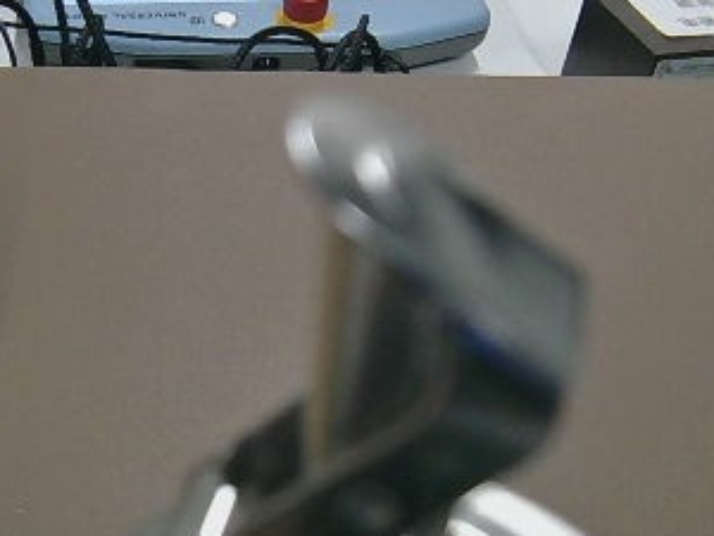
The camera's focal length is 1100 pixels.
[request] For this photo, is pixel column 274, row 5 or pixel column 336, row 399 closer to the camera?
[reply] Pixel column 336, row 399, by the look of it.
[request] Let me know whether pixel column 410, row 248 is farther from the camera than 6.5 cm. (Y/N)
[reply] Y
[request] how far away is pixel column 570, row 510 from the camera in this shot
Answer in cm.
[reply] Its depth is about 33.8 cm.
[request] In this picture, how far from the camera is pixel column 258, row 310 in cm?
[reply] Its depth is about 38.3 cm.
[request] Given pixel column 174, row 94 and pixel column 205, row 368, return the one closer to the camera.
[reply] Pixel column 205, row 368.
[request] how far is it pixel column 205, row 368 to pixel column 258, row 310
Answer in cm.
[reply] ~3.4 cm
